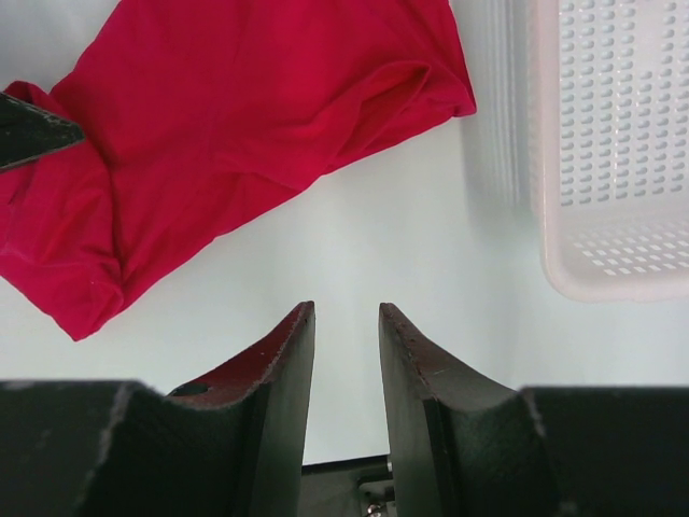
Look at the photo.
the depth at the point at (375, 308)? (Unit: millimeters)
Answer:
387 millimeters
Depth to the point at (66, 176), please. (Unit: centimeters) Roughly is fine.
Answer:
33 centimeters
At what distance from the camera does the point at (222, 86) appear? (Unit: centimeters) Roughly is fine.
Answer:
32 centimeters
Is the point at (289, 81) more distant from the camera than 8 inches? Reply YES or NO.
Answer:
YES
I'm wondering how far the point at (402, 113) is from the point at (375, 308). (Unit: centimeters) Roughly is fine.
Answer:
17 centimeters
